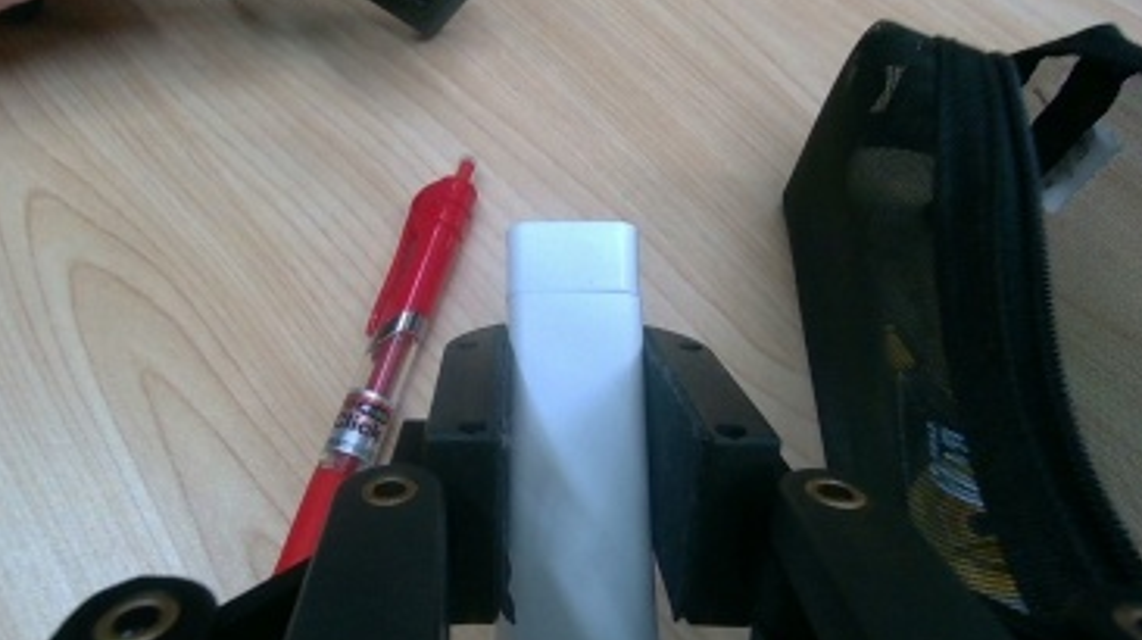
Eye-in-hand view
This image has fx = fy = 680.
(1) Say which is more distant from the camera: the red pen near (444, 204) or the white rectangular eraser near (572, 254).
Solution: The red pen
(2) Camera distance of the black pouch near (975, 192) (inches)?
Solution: 4.3 inches
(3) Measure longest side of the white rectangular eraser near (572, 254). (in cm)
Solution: 2.0 centimetres
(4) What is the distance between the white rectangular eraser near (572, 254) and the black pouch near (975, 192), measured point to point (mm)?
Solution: 67 millimetres
